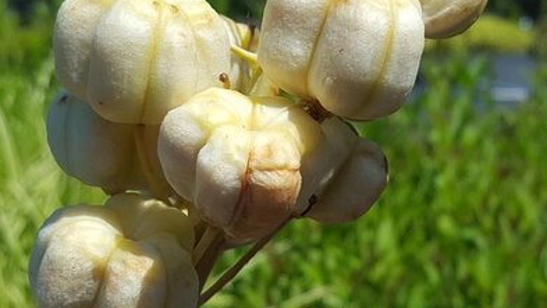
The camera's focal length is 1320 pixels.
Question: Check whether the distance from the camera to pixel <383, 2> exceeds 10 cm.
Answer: yes

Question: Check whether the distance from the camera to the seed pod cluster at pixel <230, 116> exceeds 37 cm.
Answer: no

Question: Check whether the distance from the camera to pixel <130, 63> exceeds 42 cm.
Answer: no

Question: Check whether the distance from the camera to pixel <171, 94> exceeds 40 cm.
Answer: no

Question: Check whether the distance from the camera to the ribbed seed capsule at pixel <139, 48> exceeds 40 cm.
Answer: no

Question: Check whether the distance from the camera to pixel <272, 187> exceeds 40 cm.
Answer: no

